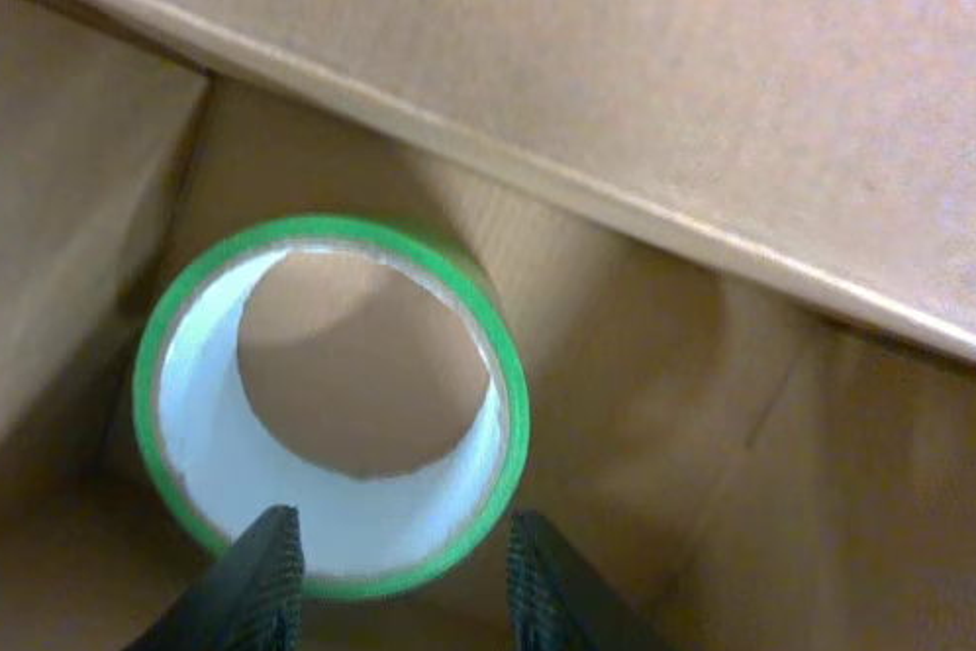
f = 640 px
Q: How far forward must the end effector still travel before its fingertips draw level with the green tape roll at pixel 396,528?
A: 2.2 in forward.
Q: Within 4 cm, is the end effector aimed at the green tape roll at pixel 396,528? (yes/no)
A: No
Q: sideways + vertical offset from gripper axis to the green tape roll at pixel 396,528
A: 0.1 in left; 2.0 in down.
